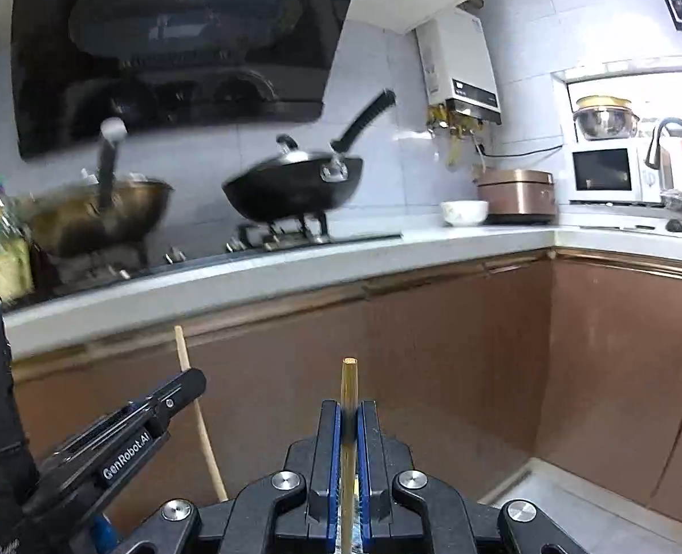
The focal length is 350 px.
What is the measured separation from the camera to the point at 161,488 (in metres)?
0.381

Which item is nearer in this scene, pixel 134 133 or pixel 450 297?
pixel 450 297

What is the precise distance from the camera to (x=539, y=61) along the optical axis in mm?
1178

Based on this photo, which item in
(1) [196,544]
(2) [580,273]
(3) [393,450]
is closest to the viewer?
(1) [196,544]

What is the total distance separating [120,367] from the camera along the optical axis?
355mm

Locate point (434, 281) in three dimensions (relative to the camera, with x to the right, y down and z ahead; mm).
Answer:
(162, 7, 597)

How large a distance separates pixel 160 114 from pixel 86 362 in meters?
0.729

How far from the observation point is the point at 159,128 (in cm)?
81.7

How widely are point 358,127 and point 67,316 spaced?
52.2 cm

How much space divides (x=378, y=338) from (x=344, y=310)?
0.081 meters

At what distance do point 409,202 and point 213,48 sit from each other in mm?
867

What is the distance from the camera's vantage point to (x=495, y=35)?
4.287 feet

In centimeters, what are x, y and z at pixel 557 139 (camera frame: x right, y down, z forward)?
(90.6, -61.9, 121.3)

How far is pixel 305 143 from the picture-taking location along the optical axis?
1.071m

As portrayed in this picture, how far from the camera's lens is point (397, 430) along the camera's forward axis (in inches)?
23.06

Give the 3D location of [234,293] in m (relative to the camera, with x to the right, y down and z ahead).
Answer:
(-0.131, 0.019, 0.420)

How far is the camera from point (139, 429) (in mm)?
128

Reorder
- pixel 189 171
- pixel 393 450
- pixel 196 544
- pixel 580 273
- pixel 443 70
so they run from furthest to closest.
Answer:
pixel 443 70 → pixel 189 171 → pixel 580 273 → pixel 393 450 → pixel 196 544

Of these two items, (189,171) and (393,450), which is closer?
(393,450)

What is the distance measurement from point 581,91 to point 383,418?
1563 mm

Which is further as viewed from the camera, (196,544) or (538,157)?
(538,157)

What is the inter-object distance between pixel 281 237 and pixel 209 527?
2.315 feet

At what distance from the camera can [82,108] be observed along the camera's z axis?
2.133 ft
